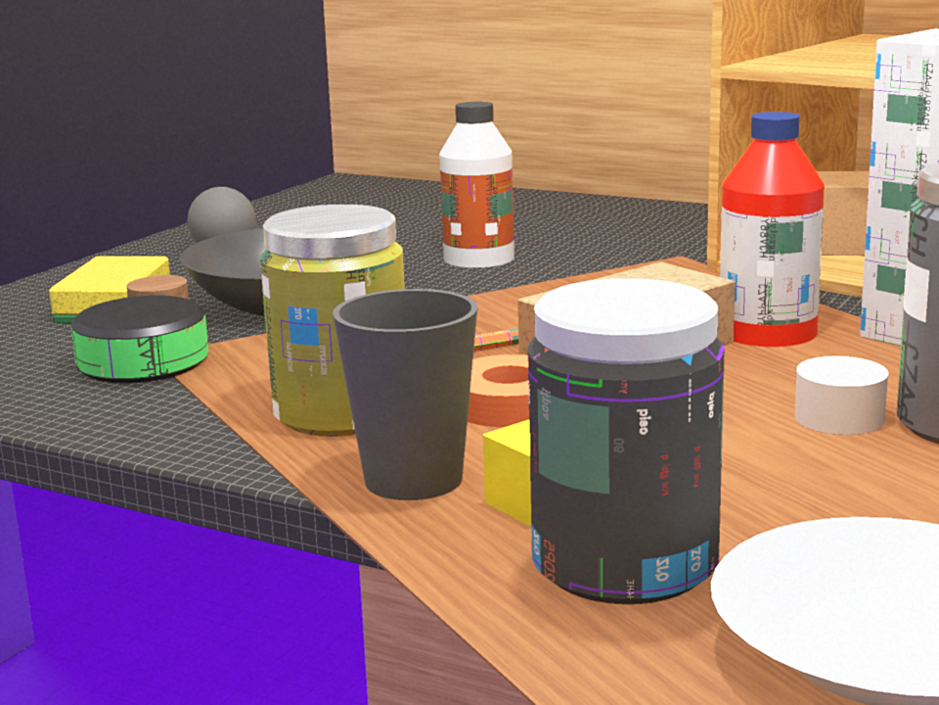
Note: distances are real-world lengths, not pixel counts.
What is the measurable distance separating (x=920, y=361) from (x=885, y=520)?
0.158 meters

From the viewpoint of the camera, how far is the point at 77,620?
2.457 m

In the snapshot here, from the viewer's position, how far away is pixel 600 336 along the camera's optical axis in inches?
22.38

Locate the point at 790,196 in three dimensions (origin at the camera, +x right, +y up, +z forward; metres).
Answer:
(0.201, 0.098, 0.891)

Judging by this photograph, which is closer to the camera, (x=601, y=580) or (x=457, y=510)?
(x=601, y=580)

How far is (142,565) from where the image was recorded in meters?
2.647

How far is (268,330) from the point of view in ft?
2.617

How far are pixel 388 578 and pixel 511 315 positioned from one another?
2.415ft

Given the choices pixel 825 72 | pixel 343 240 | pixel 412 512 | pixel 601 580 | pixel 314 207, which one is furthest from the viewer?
pixel 825 72

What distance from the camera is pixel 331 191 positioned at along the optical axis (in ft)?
4.692

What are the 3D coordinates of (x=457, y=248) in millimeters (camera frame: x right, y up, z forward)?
(-10, 83, 1138)

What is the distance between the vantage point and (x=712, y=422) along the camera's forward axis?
1.943ft

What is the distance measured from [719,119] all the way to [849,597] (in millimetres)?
535

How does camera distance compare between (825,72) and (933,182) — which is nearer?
(933,182)

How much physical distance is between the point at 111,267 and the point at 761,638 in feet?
2.198

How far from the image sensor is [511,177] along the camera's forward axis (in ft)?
3.724

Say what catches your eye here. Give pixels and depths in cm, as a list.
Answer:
- can (140, 339): 88.4 cm
- jar (305, 298): 76.9 cm

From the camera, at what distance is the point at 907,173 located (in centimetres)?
88.1
